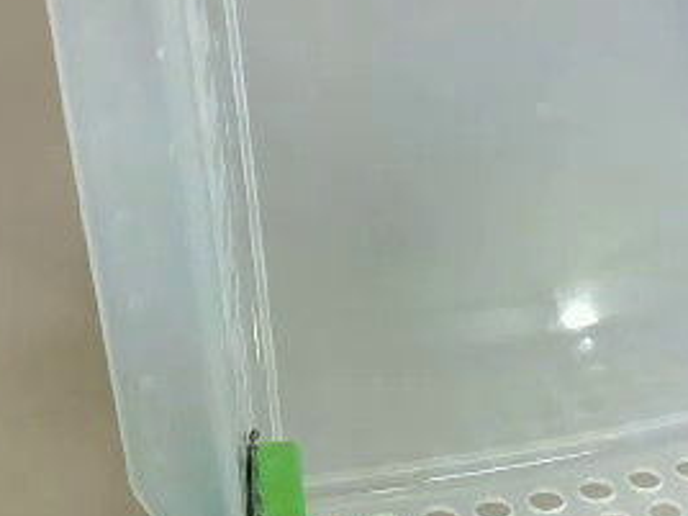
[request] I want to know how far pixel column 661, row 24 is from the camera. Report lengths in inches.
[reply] Roughly 7 in from the viewpoint.
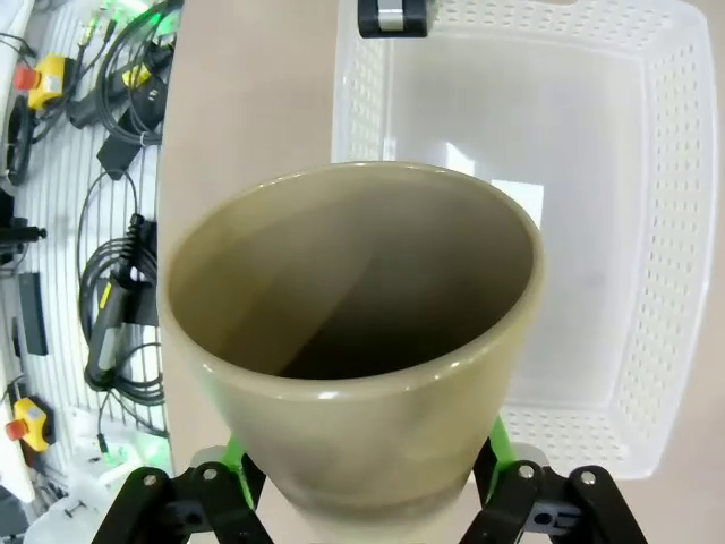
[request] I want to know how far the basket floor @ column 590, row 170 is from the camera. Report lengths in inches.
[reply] Roughly 10 in from the viewpoint.
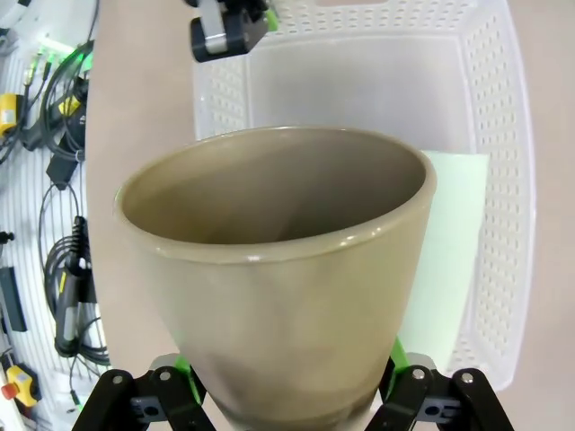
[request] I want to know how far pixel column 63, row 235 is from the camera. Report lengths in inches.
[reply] Roughly 19 in from the viewpoint.
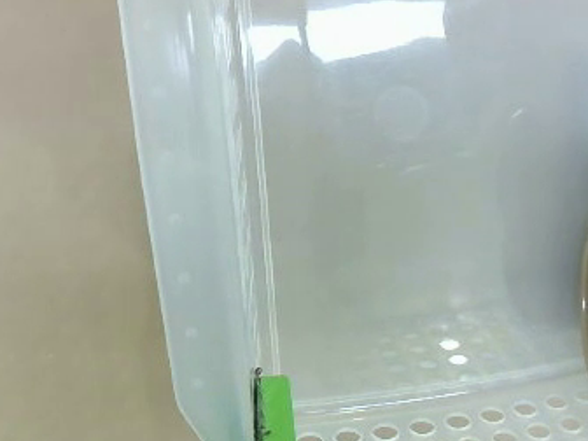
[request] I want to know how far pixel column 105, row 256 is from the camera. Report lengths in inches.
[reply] Roughly 8 in from the viewpoint.
